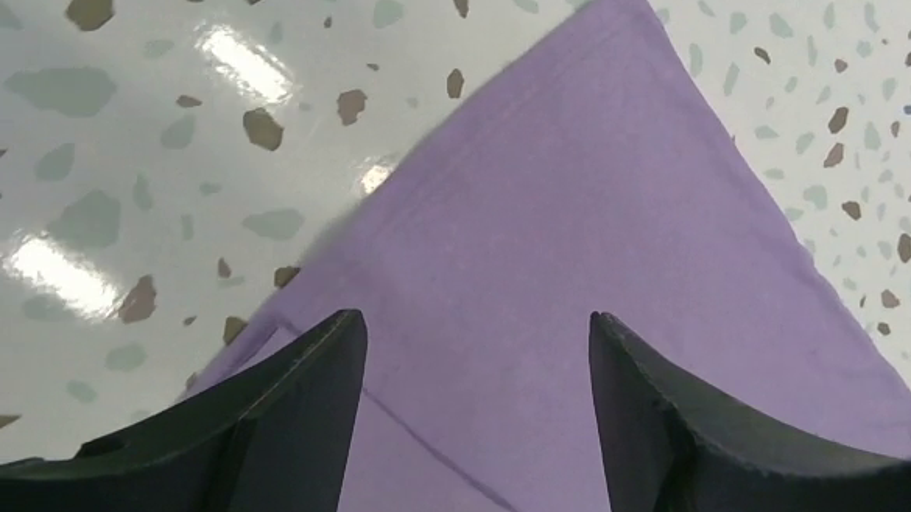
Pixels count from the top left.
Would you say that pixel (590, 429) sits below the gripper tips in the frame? Yes.
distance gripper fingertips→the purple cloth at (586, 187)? 185 millimetres.
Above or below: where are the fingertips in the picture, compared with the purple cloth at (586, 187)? Below.
